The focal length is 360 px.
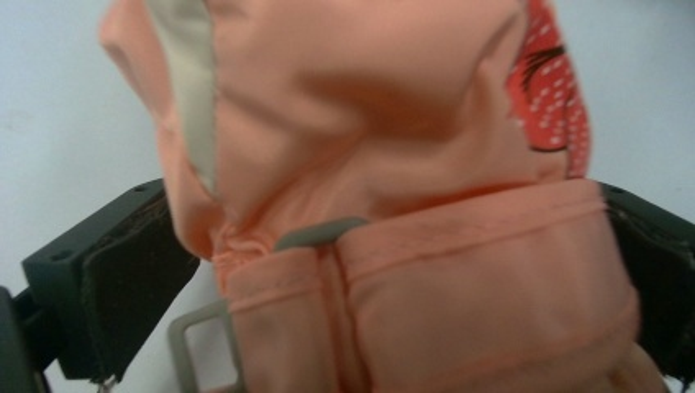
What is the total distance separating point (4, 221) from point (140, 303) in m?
0.09

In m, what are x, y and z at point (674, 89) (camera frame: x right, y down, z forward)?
(0.140, -0.046, 0.152)

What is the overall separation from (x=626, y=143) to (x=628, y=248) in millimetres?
103

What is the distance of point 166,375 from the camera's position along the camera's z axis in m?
0.11

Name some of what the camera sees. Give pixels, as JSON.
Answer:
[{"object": "grey strap buckle", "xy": [204, 344]}]

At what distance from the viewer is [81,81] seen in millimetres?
132

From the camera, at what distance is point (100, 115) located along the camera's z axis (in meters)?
0.13

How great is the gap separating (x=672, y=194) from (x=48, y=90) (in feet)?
0.80

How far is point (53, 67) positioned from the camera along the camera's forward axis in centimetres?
13.2

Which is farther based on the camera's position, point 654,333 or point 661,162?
point 661,162

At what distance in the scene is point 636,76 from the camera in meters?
0.15

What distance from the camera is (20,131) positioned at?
12.7 cm

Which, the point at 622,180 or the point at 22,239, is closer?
the point at 22,239

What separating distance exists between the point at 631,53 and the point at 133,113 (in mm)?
207

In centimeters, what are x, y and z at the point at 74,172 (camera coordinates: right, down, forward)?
(-9.7, -0.9, 12.6)

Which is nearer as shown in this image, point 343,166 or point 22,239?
point 343,166

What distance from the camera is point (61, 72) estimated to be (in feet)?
0.43

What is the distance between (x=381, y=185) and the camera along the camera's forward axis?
0.07 m
